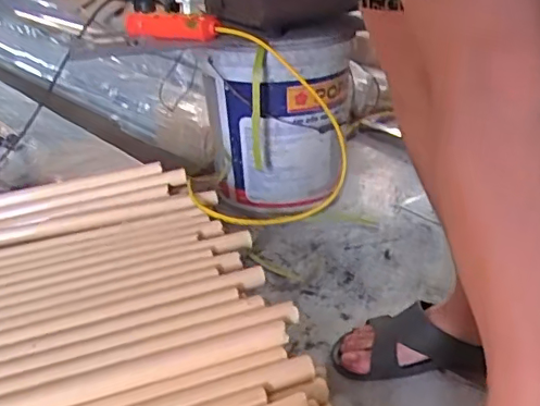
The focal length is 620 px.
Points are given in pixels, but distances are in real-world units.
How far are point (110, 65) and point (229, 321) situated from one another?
4.473ft

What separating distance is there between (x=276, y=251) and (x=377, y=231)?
188mm

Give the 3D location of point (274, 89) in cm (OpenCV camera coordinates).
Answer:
(0.8, -19.3, 104.8)

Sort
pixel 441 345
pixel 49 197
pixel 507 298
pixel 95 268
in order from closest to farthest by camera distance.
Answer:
pixel 507 298
pixel 441 345
pixel 95 268
pixel 49 197

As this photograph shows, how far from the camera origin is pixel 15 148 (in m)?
1.254

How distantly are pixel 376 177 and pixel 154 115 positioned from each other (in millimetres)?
614

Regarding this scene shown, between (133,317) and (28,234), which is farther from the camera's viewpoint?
(28,234)

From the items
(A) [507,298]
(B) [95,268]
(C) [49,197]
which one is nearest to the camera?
(A) [507,298]

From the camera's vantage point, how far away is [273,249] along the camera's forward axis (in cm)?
105.9

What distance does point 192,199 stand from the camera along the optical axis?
1.012 metres

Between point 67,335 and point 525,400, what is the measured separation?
0.534 metres

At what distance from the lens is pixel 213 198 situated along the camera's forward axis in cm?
102.1

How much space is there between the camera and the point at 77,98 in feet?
5.804

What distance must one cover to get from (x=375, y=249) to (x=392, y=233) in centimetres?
6.3

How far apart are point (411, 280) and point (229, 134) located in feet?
1.361

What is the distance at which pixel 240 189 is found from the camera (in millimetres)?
1166

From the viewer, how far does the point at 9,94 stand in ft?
6.693

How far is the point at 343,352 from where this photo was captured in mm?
784

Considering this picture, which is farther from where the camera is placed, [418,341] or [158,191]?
[158,191]

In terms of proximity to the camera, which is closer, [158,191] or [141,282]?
[141,282]

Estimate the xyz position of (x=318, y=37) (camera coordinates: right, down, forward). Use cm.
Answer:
(8.3, -27.9, 103.1)

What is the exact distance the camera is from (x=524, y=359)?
36.6cm

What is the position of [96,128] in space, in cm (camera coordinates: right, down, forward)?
(-47.4, -20.3, 171.0)
